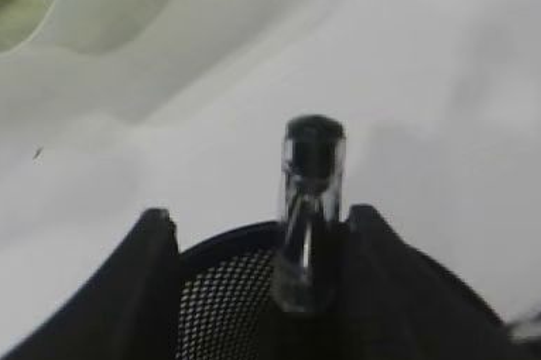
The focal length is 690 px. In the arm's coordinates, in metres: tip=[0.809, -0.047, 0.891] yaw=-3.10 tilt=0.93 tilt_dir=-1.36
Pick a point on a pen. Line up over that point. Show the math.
Pen: at (311, 195)
Where the gripper would land: (330, 322)
Gap right in the picture: about 0.012 m (measured parallel to the ground, though from here the point appears left of the landing spot)
Gap up in the picture: about 0.000 m
Picture right, in the arm's axes = (cos(yaw), sin(yaw)) = (cos(-3.10), sin(-3.10)) = (-0.999, -0.042)
Picture up, in the arm's axes = (-sin(yaw), cos(yaw)) = (0.042, -0.999)
Move = gap right * picture right + gap up * picture up = 0.012 * (-0.999, -0.042) + 0.000 * (0.042, -0.999) = (-0.012, -0.001) m
Goal = tip + move = (0.809, -0.047) + (-0.012, -0.001) = (0.797, -0.048) m
Distance to move = sqrt((-0.012)^2 + (-0.001)^2) = 0.012 m
Lined up to begin with (within 0.02 m)? 0.012 < 0.02, so yes
